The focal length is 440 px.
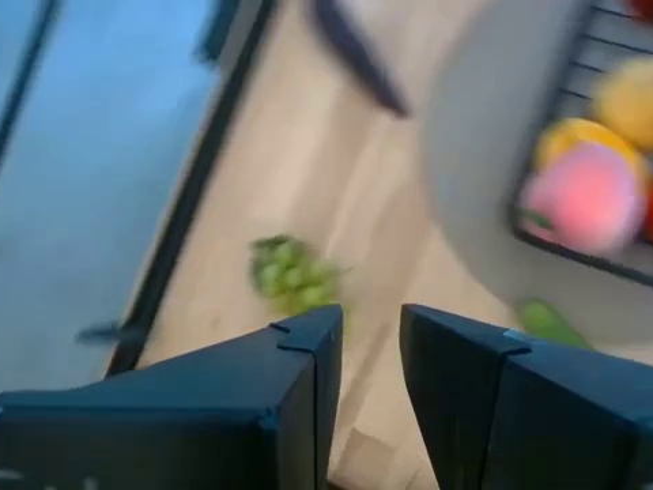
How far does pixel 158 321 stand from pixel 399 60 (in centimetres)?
38.1

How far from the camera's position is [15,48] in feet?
5.237

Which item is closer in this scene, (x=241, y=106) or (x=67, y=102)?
(x=241, y=106)

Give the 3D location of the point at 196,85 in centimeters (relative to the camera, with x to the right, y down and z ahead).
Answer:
(-42.0, -51.6, 143.0)

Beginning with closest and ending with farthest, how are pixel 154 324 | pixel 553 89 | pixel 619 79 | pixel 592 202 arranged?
pixel 592 202
pixel 619 79
pixel 553 89
pixel 154 324

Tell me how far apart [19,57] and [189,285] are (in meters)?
1.629

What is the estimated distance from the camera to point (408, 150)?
0.449 metres

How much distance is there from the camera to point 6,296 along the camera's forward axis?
152.4 cm

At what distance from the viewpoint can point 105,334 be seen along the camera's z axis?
0.457 metres

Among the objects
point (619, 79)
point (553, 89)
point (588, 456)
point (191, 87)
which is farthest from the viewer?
point (191, 87)

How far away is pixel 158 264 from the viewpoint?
479 millimetres

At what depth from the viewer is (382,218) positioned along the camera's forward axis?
448 mm

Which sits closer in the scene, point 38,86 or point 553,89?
point 553,89

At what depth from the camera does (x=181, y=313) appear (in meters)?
0.480

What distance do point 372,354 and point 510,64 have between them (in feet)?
1.049

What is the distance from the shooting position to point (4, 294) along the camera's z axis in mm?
1526

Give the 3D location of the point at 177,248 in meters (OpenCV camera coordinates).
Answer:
(-0.163, 0.004, 0.483)

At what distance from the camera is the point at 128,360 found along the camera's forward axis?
18.68 inches

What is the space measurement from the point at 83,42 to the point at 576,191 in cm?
173.0

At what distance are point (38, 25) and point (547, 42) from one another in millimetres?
1795

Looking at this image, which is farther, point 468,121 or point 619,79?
point 468,121

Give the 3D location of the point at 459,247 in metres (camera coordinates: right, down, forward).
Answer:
(0.130, 0.002, 0.430)

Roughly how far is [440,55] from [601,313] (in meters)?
0.297
